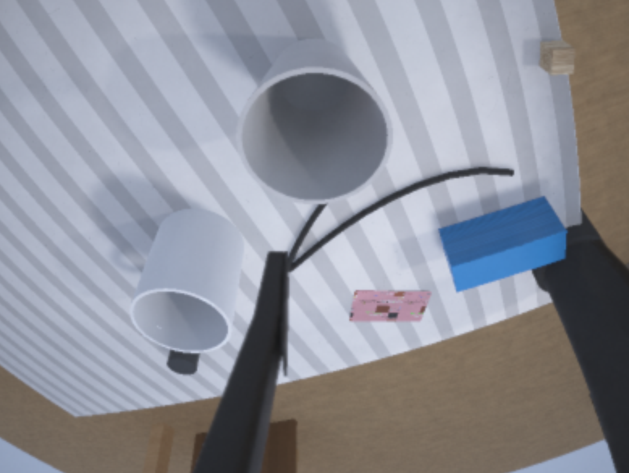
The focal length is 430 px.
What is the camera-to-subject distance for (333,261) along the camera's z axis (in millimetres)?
425

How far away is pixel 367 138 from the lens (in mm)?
256

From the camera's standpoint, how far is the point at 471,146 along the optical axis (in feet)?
1.11

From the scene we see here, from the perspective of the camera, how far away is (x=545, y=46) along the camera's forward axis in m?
0.27

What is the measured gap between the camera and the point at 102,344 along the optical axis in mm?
533

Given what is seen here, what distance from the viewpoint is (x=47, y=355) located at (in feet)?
1.86

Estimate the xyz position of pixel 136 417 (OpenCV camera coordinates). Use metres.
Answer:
(-1.159, 1.189, 2.494)

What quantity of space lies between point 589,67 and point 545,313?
46.12 inches

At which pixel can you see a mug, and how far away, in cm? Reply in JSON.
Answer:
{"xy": [193, 268], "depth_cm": 32.7}

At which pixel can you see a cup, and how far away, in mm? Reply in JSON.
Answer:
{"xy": [314, 127], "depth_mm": 300}

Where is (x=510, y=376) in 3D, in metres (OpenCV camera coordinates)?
(1.095, 0.790, 2.163)

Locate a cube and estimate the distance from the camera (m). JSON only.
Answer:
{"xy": [557, 57], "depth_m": 0.262}

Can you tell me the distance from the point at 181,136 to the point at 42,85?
0.430ft

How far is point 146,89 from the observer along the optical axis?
0.991 ft

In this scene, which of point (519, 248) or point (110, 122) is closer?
point (110, 122)

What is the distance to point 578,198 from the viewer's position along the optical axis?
374mm

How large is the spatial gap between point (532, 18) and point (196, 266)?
322 millimetres

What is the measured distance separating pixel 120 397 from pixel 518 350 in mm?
1937

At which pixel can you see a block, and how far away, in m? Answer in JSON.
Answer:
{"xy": [503, 243], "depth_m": 0.353}
